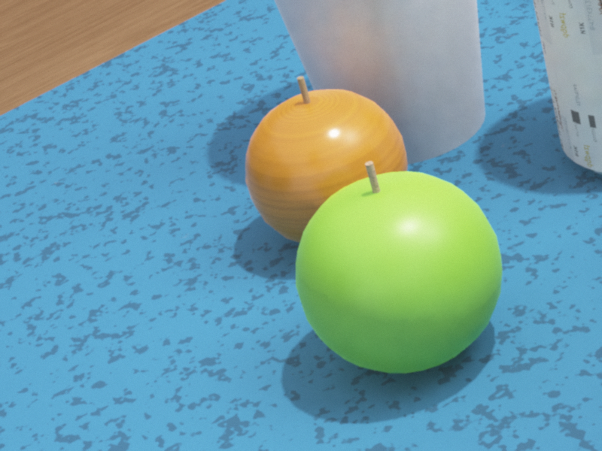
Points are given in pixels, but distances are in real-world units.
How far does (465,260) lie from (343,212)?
0.040 m

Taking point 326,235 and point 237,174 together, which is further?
point 237,174

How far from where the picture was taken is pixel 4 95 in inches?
99.99

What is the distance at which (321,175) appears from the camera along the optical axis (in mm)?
514

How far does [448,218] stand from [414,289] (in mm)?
25

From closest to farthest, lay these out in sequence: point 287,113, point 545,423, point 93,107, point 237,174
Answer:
point 545,423, point 287,113, point 237,174, point 93,107

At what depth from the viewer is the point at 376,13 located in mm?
546

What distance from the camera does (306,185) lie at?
516mm

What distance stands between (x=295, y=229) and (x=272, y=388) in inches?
2.75

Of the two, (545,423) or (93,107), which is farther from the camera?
(93,107)

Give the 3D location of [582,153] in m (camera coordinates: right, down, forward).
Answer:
(0.103, -0.026, 0.536)

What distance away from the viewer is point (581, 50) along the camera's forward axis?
50.8cm

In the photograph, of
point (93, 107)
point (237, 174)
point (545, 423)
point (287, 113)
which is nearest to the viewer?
point (545, 423)

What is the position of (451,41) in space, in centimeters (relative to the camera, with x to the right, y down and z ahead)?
(5.8, -7.1, 56.4)

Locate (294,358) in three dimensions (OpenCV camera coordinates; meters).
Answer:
(-0.002, 0.045, 0.494)

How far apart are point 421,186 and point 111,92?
31.3cm

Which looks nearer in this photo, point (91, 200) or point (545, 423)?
point (545, 423)

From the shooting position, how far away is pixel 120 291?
56.2 centimetres

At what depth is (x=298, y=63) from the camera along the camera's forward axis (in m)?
0.701

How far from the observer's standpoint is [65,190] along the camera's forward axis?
64.9cm

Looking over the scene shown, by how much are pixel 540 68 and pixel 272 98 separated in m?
0.125

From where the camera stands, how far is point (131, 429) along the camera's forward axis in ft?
1.587

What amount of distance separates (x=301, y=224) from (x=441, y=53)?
0.093 meters
